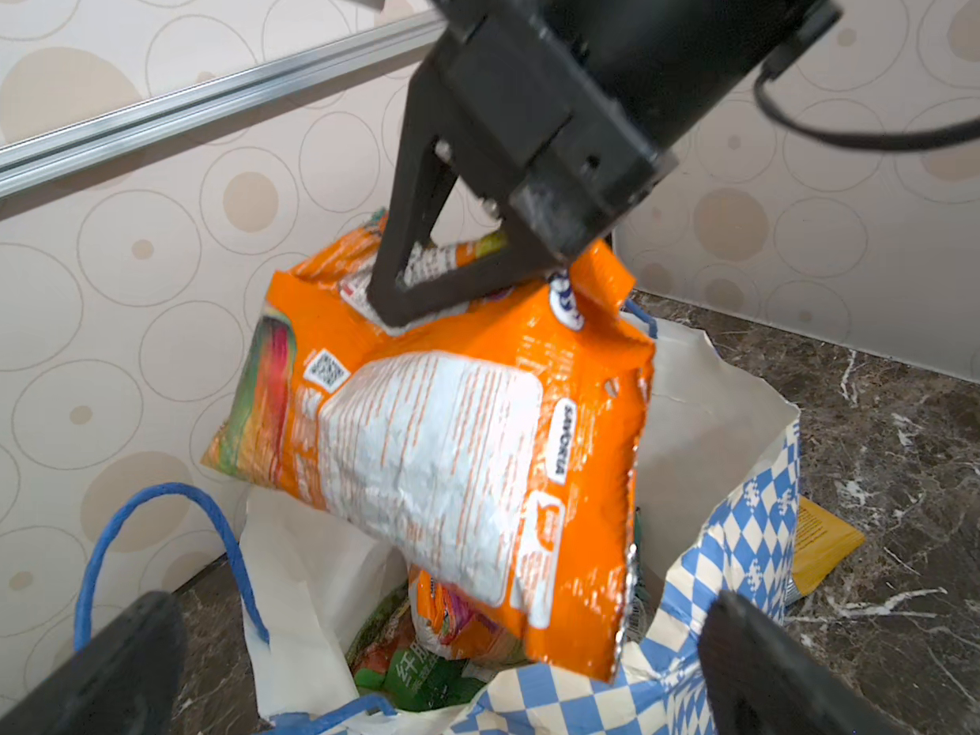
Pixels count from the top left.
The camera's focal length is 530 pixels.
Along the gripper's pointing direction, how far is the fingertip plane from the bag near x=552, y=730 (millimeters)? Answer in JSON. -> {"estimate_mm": 37}
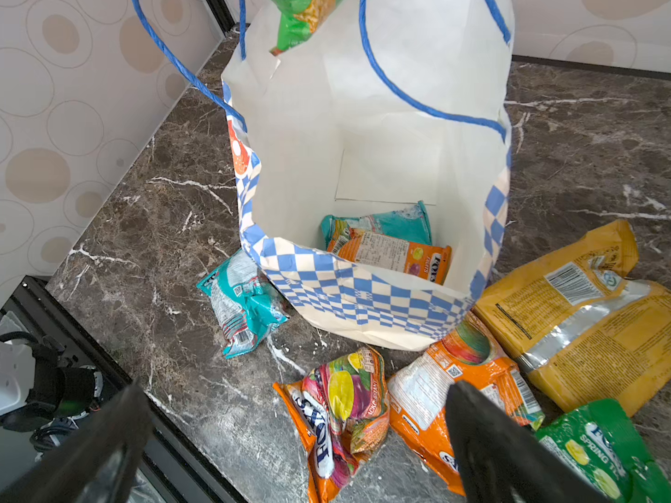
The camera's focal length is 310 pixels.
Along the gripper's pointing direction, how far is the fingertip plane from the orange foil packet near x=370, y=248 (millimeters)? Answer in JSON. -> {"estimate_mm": 280}
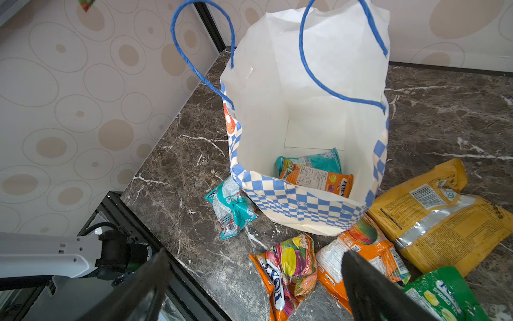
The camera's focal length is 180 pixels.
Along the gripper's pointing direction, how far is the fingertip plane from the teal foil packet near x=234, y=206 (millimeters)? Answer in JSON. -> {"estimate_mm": 267}
